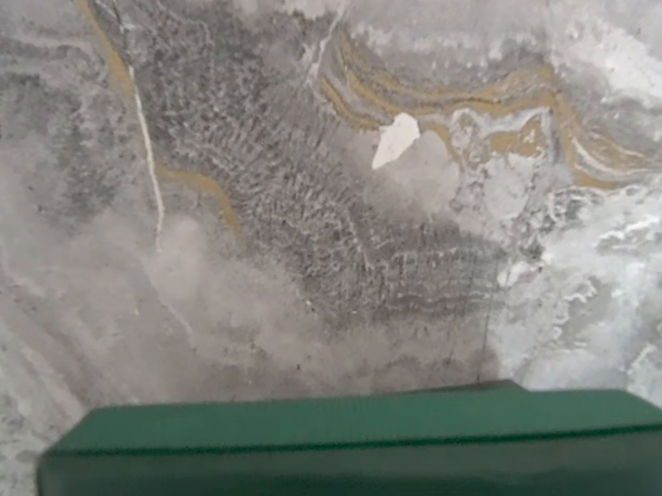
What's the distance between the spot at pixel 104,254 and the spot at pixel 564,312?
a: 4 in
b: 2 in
a
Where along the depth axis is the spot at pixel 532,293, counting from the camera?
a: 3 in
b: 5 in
b
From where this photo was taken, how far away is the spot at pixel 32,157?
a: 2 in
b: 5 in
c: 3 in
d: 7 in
b
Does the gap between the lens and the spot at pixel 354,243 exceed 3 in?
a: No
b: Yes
b
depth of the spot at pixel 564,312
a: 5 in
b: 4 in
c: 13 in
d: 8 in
a
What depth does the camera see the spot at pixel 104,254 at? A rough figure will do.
5 in.
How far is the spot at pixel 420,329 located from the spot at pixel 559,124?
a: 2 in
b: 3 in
a
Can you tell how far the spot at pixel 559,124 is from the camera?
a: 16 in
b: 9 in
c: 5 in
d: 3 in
c
